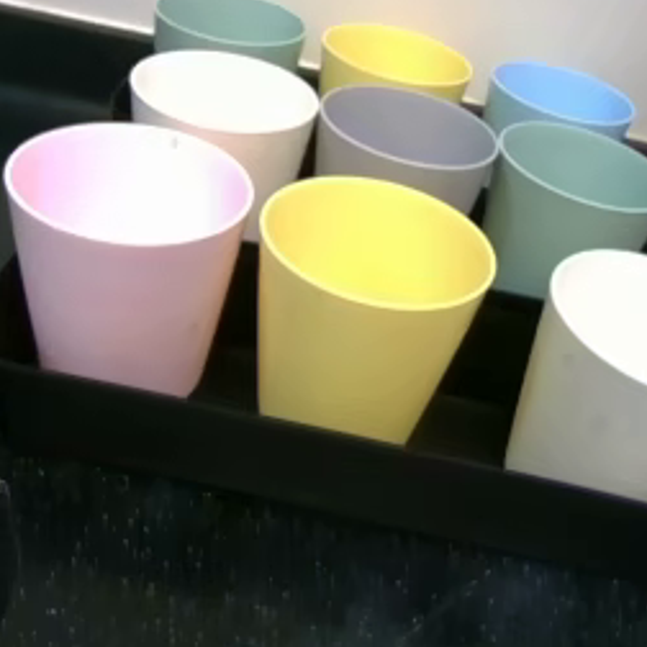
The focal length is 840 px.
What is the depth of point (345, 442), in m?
0.260
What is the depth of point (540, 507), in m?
0.271
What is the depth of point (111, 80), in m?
0.476
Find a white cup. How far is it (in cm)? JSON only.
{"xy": [625, 440], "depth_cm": 24.8}
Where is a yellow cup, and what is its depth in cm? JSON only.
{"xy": [378, 258], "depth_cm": 30.2}
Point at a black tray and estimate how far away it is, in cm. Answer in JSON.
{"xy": [437, 489], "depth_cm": 27.0}
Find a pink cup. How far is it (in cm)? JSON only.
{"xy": [129, 193], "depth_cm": 29.3}
